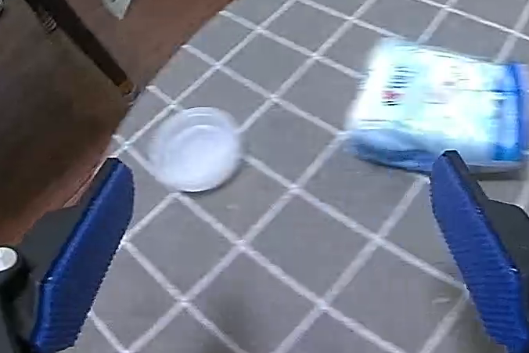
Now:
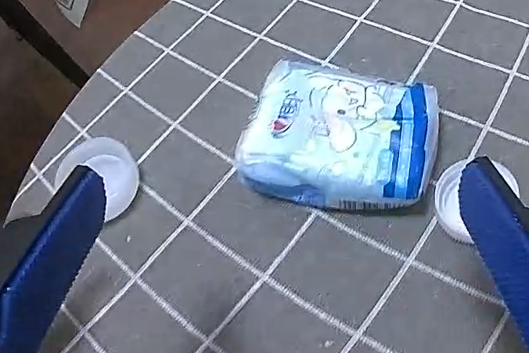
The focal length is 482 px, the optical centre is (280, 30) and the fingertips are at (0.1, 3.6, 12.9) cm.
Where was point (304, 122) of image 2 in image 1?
[415, 92]
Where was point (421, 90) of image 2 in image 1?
[515, 68]
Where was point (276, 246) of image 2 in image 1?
[385, 210]
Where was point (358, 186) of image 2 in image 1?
[469, 149]
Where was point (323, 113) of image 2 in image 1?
[432, 85]
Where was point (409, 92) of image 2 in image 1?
[507, 69]
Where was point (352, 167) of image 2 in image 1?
[463, 132]
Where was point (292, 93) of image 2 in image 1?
[400, 66]
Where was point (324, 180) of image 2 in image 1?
[437, 144]
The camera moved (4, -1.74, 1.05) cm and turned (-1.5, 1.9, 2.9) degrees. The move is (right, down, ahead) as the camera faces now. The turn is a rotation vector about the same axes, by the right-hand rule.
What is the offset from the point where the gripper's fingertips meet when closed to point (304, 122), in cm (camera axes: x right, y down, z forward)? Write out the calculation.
In image 1: (415, 92)
Lens distortion: small
Without the rotation = (415, 92) rotated by (1.5, -1.9, -2.9) degrees = (400, 72)
Shift in x = 400 - 304 = 96 px
Pixels from centre = 400 - 280 = 120 px
Depth = (focal length * move right - pixels from centre * move ahead) / shift = (482 * 4 - 120 * 1.05) / 96 = (1928 - 126) / 96 = 1802 / 96 = 18.8 cm
Right of the camera = (x - centre x) * depth / focal length = (304 - 280) * 18.8 / 482 = 0.9 cm
Down from the camera = (y - centre y) * depth / focal length = (122 - 30) * 18.8 / 482 = 3.6 cm
Offset = (right, down, depth) - fingertips = (0.9, 3.6, 18.8) - (0.1, 3.6, 12.9) = (0.8, 0.0, 5.9) cm
Between the fingers? no
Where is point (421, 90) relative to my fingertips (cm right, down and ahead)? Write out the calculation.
In image 1: (515, 68)
Lens distortion: too large to triangulate
Estimated depth ~ 18.1 cm
Right of the camera ~ 5.5 cm
Down from the camera ~ 2.3 cm
Offset = (right, down, depth) - fingertips = (5.5, 2.3, 18.1) - (0.1, 3.6, 12.9) = (5.4, -1.3, 5.2) cm
Between the fingers? no
